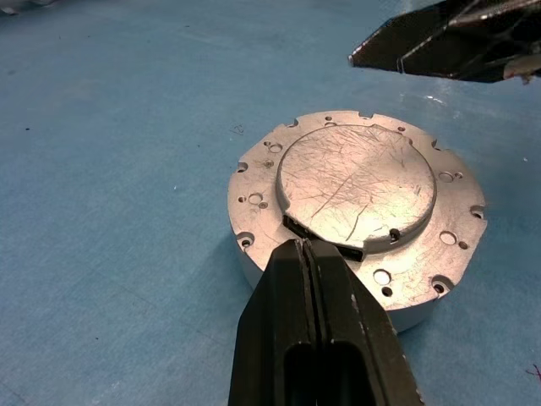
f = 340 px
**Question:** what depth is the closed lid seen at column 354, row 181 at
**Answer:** 12.0 centimeters

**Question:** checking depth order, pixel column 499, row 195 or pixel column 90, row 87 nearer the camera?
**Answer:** pixel column 499, row 195

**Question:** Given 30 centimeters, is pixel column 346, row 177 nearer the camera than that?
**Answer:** yes

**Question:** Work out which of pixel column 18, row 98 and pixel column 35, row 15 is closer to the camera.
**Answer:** pixel column 18, row 98

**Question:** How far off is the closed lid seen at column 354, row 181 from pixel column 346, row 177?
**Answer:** 0.3 centimeters

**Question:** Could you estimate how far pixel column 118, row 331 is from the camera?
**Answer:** 13.5 centimeters

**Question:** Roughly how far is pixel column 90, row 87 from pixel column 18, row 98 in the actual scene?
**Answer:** 5.2 centimeters

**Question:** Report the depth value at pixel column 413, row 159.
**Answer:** 12.6 centimeters

